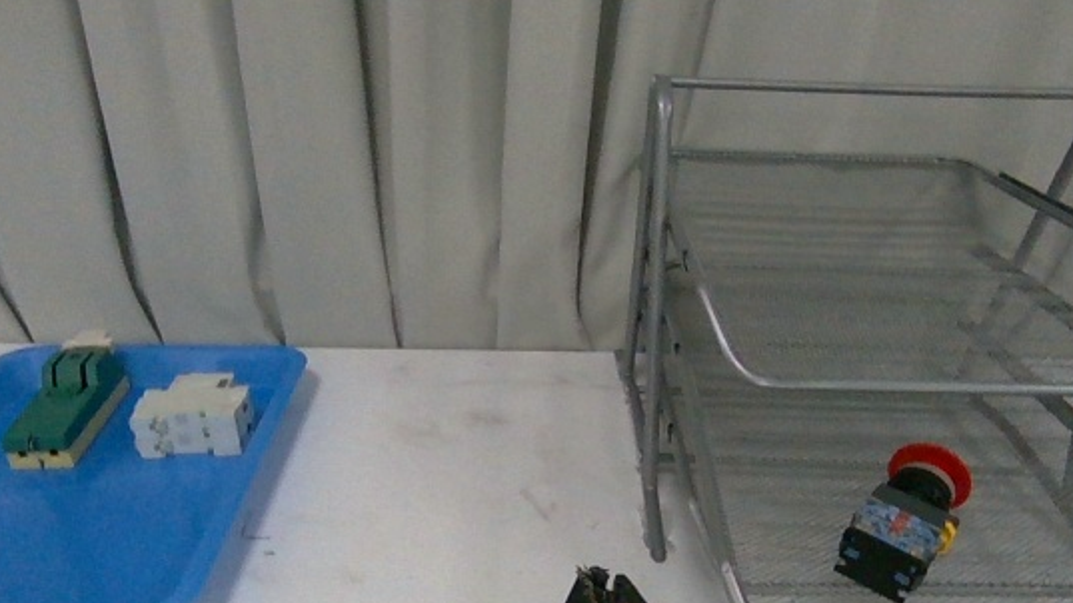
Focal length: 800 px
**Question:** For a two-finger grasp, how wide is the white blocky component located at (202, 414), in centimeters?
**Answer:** That'd be about 8 cm.

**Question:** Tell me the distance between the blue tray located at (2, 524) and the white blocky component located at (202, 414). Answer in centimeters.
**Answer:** I'd say 14 cm.

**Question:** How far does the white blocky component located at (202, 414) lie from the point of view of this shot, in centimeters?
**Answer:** The white blocky component located at (202, 414) sits about 58 cm away.

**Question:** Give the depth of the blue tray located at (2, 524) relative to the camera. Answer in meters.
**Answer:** The blue tray located at (2, 524) sits about 0.52 m away.

